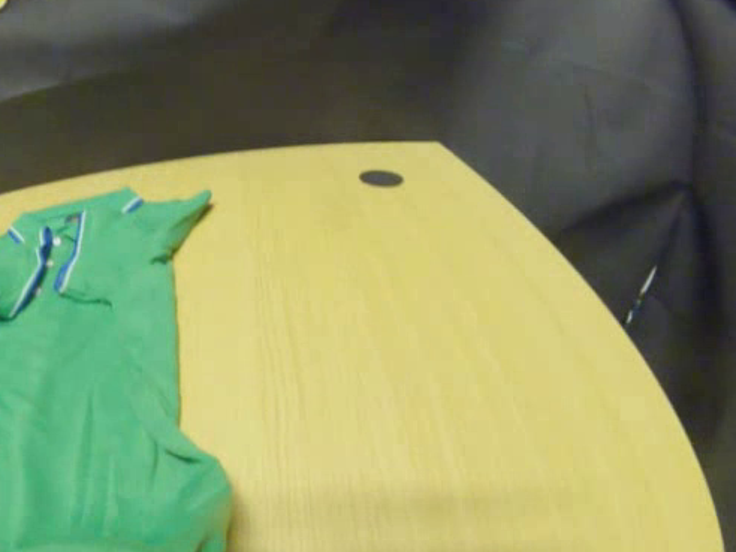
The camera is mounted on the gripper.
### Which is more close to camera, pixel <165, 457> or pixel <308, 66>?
pixel <165, 457>

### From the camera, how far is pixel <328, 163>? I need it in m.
0.635

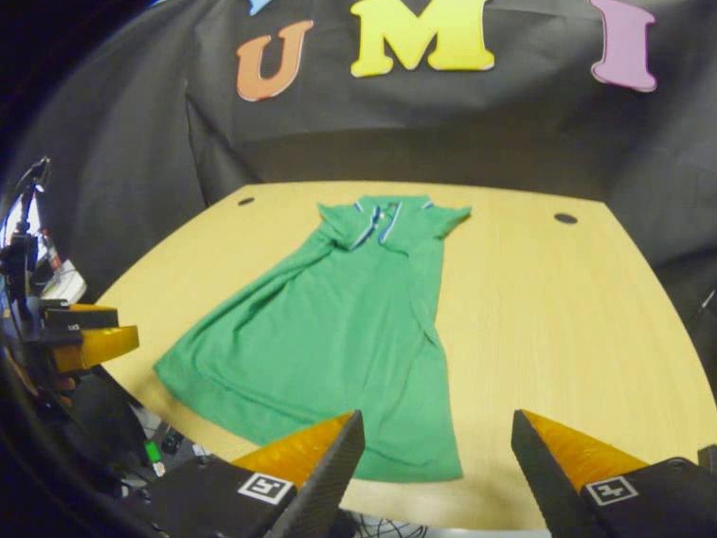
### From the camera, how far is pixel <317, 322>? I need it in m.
0.373

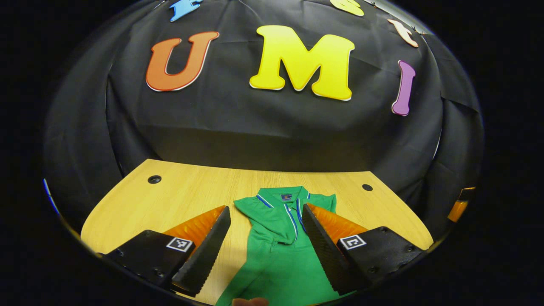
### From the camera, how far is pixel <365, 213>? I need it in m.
0.313

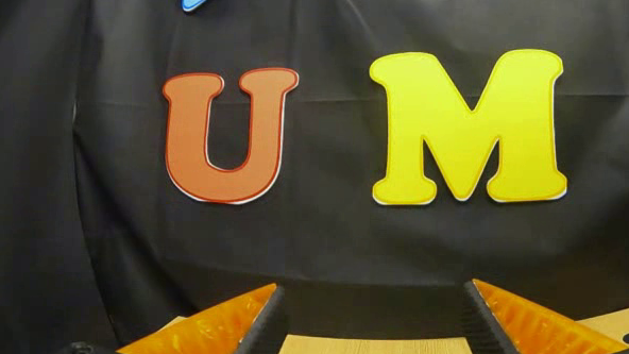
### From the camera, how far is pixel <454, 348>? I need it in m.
0.527

